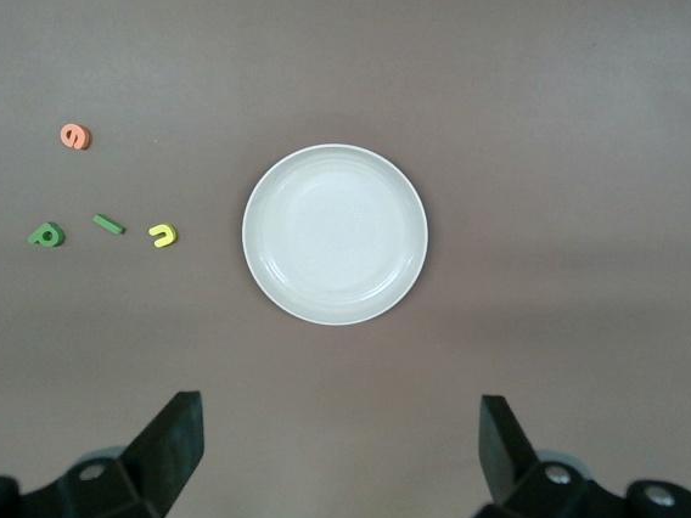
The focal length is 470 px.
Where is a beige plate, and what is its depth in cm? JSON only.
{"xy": [335, 234], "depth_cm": 52.4}
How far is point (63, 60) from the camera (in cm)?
49.0
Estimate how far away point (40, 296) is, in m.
0.536
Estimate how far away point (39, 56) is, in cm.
48.8
